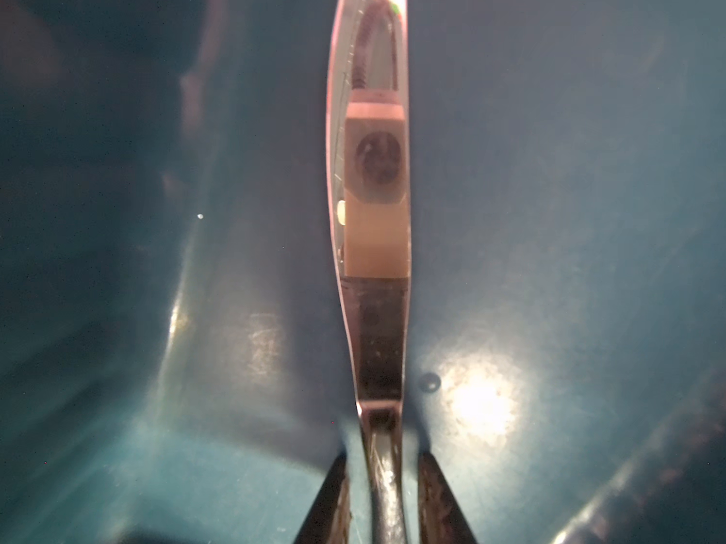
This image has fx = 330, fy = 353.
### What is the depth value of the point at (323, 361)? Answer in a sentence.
The distance from the camera to the point at (323, 361) is 0.079 meters.

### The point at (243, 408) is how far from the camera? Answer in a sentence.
The camera's distance to the point at (243, 408) comes out to 0.084 meters.

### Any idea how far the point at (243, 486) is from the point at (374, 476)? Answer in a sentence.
The distance of the point at (243, 486) from the point at (374, 476) is about 0.038 meters.

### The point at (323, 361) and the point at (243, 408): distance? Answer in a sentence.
The Euclidean distance from the point at (323, 361) to the point at (243, 408) measures 0.025 meters.

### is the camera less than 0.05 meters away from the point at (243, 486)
no

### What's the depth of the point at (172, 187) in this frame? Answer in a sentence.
Measured from the camera, the point at (172, 187) is 0.065 meters away.

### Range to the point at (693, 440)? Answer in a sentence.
The range from the camera to the point at (693, 440) is 0.079 meters.

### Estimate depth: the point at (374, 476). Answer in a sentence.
Measured from the camera, the point at (374, 476) is 0.088 meters away.

